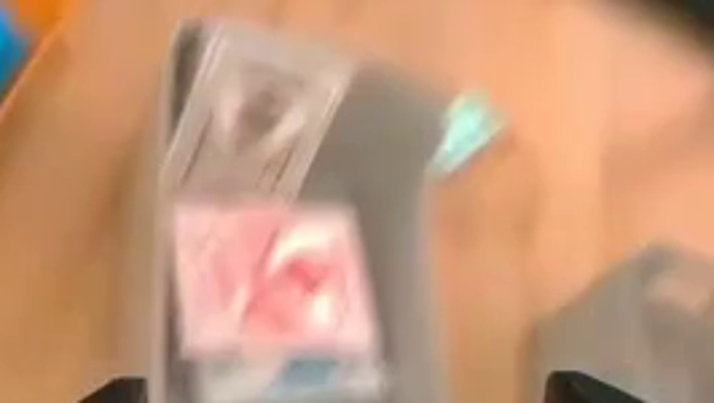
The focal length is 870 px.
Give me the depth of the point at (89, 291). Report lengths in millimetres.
Depth: 365 millimetres.

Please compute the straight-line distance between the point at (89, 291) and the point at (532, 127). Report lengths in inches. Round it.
About 13 inches.

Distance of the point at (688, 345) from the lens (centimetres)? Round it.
About 51 centimetres from the camera.

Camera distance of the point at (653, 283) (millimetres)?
Depth: 466 millimetres.

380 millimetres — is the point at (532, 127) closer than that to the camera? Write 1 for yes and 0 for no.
0

